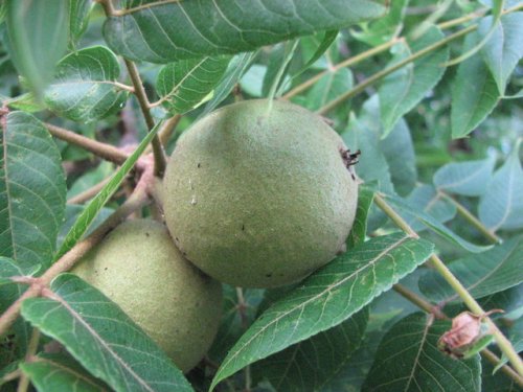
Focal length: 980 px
Judging by eye, the smaller green walnut at column 156, row 289 is 29.2 centimetres from the camera.
The green leaf at column 104, row 196 lies at a distance from the smaller green walnut at column 156, row 289 of about 3.2 centimetres.
Of the green leaf at column 104, row 196 and the spot at column 520, row 212, nearest the camera position is the green leaf at column 104, row 196.
